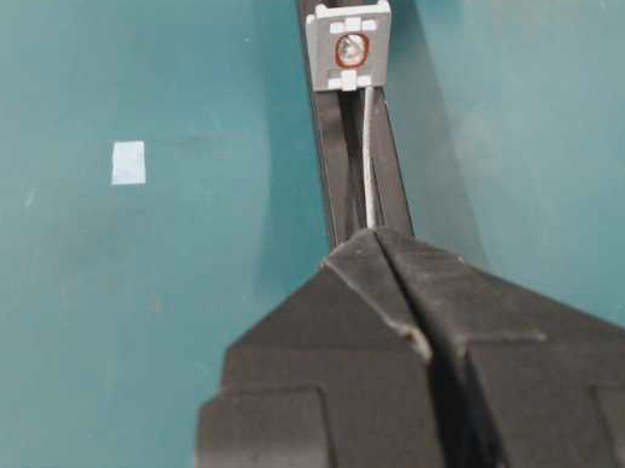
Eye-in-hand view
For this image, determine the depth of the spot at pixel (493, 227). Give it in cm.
The spot at pixel (493, 227) sits about 23.9cm away.

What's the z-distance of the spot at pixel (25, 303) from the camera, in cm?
It's about 22.4cm away.

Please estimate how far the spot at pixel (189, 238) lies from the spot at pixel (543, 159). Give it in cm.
Looks like 11.6cm.

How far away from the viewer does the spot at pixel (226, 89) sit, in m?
It's about 0.273m away.

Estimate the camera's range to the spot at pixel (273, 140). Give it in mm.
259mm.

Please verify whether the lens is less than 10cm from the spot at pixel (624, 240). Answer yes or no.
No

